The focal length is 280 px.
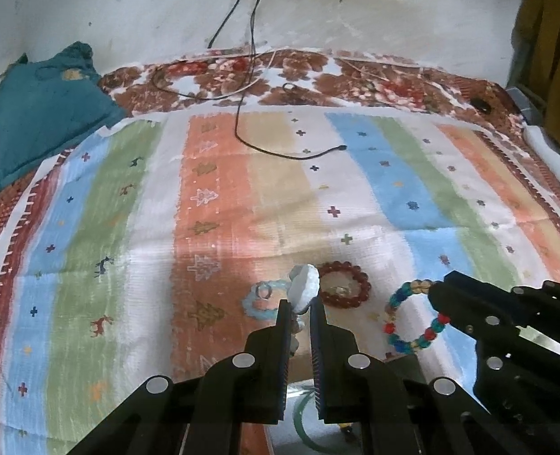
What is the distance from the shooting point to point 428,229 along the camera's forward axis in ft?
1.27

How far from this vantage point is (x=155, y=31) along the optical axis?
694 mm

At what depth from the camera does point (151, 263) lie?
326 mm

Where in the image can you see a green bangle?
(311, 426)

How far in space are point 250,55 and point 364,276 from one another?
31.73 inches

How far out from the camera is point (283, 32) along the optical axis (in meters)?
0.77

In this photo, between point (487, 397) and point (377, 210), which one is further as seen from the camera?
point (377, 210)

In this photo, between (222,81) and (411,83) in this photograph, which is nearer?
(222,81)

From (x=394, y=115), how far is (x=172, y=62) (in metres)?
0.72

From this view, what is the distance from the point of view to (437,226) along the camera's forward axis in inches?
15.52

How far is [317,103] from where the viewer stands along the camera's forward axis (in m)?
0.67

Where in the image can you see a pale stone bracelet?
(305,288)

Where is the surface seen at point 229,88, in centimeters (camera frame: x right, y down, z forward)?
(-14.2, -38.0, 68.3)

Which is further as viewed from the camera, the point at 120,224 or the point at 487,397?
the point at 120,224

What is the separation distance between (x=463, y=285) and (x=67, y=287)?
0.43m

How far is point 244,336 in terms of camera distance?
0.28 meters

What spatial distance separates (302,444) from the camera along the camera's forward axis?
20.0 cm

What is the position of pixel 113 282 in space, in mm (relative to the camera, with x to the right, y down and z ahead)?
(-212, 66, 302)

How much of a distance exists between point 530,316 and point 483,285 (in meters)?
0.04
